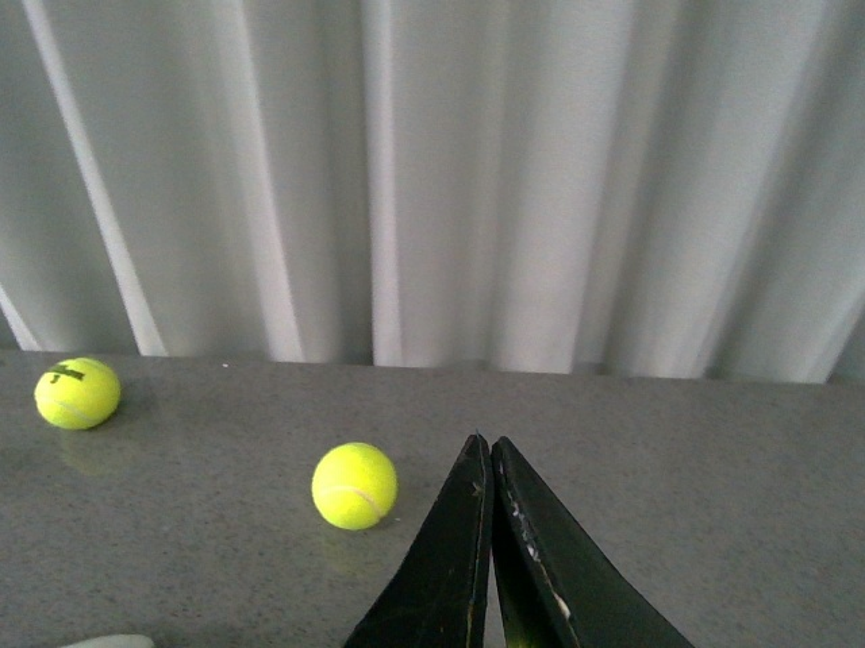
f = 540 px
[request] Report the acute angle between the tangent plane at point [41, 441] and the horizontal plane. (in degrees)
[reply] 0°.
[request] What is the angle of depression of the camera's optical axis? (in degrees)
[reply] 30°.
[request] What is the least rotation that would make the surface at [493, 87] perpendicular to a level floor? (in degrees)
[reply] 5°.
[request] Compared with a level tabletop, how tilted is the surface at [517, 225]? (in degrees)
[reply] 87°.
